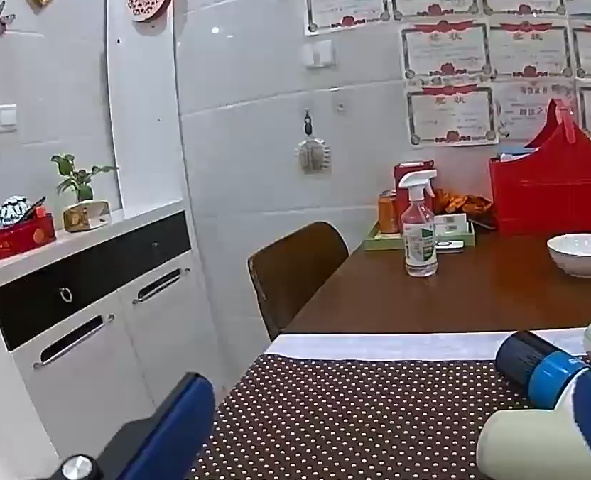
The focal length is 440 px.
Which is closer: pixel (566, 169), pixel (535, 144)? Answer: Pixel (566, 169)
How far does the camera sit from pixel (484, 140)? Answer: 1.24 m
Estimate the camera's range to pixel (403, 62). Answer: 1.27 m
